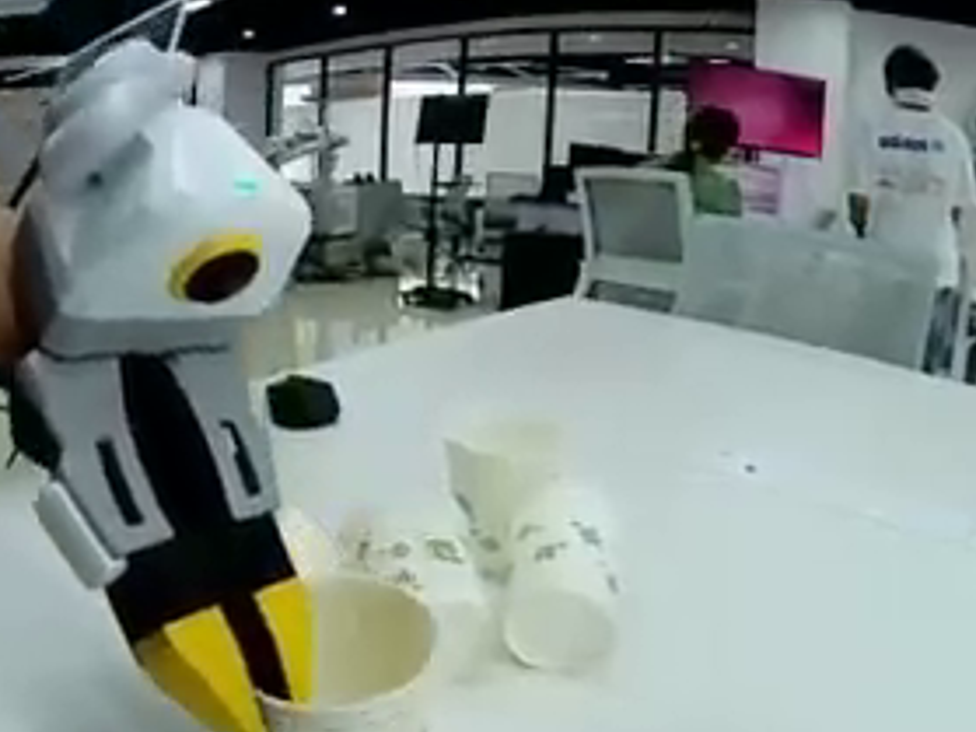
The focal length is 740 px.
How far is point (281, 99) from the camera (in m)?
5.30
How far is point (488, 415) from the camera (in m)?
0.72
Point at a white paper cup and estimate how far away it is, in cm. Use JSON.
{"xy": [561, 614], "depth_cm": 34.5}
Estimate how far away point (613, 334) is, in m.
1.08
